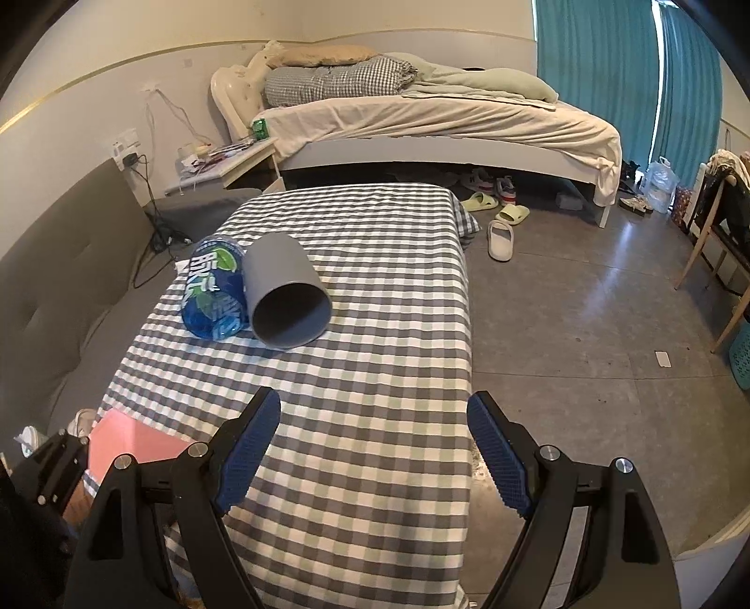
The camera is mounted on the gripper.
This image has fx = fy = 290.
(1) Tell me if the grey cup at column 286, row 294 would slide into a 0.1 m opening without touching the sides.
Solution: Yes.
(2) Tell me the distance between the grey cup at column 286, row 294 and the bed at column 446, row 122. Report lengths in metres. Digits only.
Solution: 1.253
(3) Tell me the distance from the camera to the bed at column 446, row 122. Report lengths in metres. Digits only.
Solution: 1.092
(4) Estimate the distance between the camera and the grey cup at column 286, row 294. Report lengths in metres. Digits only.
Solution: 0.293
